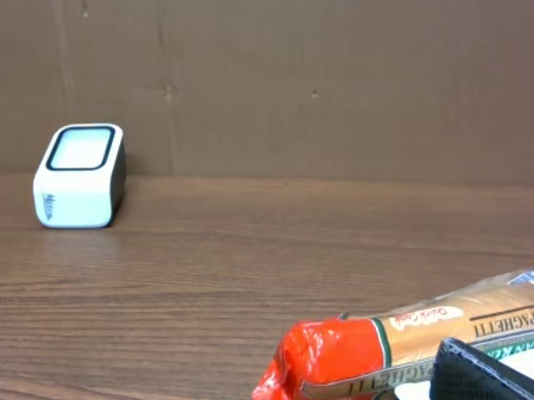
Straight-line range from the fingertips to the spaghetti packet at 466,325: 25.0 centimeters.
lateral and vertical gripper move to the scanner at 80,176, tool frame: Left by 14.8 centimeters, then down by 12.0 centimeters.
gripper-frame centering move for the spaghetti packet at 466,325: Right by 15.9 centimeters, then down by 11.9 centimeters.
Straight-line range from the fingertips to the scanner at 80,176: 44.3 centimeters.
